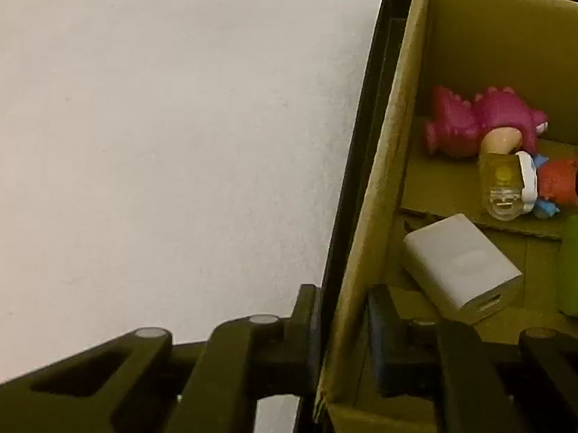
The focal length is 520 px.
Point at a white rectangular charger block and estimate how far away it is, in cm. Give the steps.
Pixel: (460, 267)
Opposite edges: (427, 225), (496, 312)
Apparent size = √((496 - 427)² + (312 - 225)²) = 111 px
Physical size ≈ 4.9 cm
Depth = focal length · physical size / apparent size = 520 · 4.9 / 111 = 23.0 cm
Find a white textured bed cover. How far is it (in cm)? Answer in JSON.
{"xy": [107, 71], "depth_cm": 35.5}
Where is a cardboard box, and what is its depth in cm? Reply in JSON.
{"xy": [548, 36], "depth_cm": 23.3}
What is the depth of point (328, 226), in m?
0.267
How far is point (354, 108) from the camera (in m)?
0.320
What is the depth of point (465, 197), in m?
0.257
